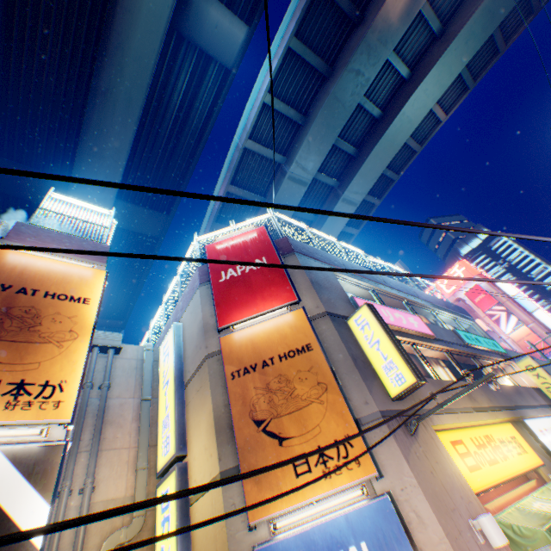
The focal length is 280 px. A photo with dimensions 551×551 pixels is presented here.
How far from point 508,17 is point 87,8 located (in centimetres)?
2651

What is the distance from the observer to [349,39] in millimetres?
17141

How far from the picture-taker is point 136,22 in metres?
14.0

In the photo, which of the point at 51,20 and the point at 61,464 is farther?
the point at 51,20

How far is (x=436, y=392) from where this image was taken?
14.3ft

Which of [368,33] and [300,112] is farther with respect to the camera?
[300,112]

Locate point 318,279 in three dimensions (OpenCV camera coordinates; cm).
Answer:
(151, 14, 976)

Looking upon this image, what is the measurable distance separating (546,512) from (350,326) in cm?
557

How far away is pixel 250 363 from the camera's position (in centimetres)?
741

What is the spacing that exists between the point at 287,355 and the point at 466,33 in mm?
23207

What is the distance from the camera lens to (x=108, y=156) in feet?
57.4

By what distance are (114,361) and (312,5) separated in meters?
21.2

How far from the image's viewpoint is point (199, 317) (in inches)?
368

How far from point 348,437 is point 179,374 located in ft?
25.0

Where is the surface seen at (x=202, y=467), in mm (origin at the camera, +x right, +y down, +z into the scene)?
(-1767, 4653, 6691)

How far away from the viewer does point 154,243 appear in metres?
24.5

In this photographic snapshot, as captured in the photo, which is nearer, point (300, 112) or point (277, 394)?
point (277, 394)

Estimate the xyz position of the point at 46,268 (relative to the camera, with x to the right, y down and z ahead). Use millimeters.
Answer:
(-5941, -190, 7160)

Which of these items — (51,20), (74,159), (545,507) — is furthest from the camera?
(74,159)

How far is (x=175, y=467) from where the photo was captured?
23.7ft

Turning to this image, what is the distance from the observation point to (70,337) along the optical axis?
20.4 ft

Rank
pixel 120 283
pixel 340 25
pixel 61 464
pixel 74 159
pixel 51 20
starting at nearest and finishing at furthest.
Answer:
pixel 61 464 < pixel 51 20 < pixel 340 25 < pixel 74 159 < pixel 120 283

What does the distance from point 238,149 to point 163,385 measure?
16.7 metres
